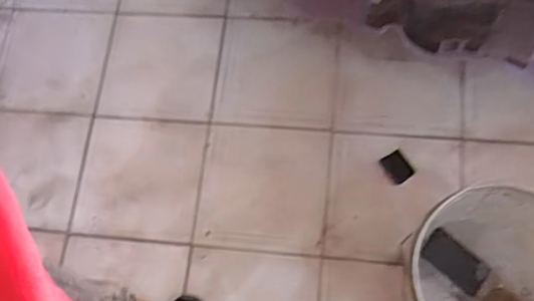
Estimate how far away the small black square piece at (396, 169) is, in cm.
129.4
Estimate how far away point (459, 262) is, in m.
1.056
